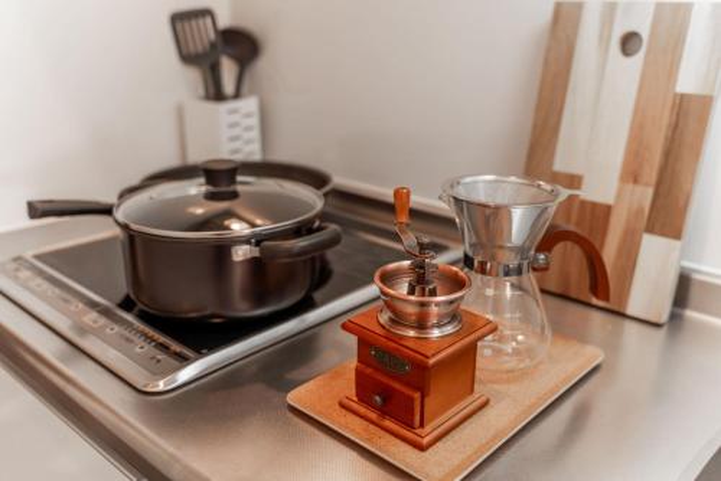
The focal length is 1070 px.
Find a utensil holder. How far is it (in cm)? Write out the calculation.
Location: (222, 130)
Endpoints: (185, 130), (260, 128)
Apparent size = sqrt((260 - 185)**2 + (130 - 128)**2) = 75 px
Real size ~ 10.8 cm
Depth = focal length * real size / apparent size = 1070 * 10.8 / 75 = 154.1 cm
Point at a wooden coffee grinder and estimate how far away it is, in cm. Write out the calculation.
Location: (416, 346)
Endpoints: (410, 193), (416, 447)
Apparent size = sqrt((416 - 410)**2 + (447 - 193)**2) = 254 px
Real size ~ 22.6 cm
Depth = focal length * real size / apparent size = 1070 * 22.6 / 254 = 95.2 cm
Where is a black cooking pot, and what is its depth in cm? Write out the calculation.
Location: (215, 241)
Endpoints: (31, 215), (336, 244)
Apparent size = sqrt((336 - 31)**2 + (244 - 215)**2) = 306 px
Real size ~ 31.4 cm
Depth = focal length * real size / apparent size = 1070 * 31.4 / 306 = 109.8 cm
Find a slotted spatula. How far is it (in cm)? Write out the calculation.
Location: (201, 46)
Endpoints: (186, 10), (219, 100)
Apparent size = sqrt((219 - 186)**2 + (100 - 10)**2) = 96 px
Real size ~ 13.3 cm
Depth = focal length * real size / apparent size = 1070 * 13.3 / 96 = 148.2 cm
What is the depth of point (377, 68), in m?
1.415
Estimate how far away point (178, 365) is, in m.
1.050
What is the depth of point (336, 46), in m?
1.462
